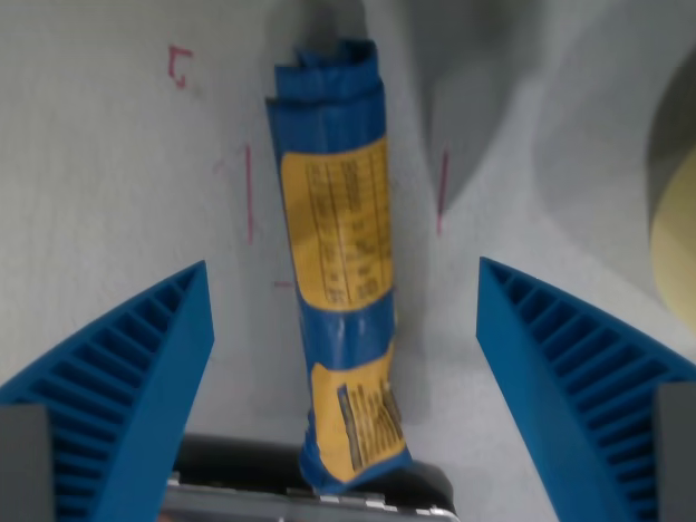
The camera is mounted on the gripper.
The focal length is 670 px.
**Question:** Kindly provide the distance between the white tabletop located at x=89, y=174 and the blue bag located at x=337, y=252.
**Answer:** roughly 9.1 cm

**Question:** Need depth of the blue bag located at x=337, y=252 from the camera.
**Answer:** It's 19.9 cm away.

**Question:** Estimate the distance between the camera and the white tabletop located at x=89, y=174.
**Answer:** 22.6 cm from the camera.

**Question:** Which one's further back, the surface at x=235, y=363 or the surface at x=621, y=121?
**Answer:** The surface at x=235, y=363 lies farther out.

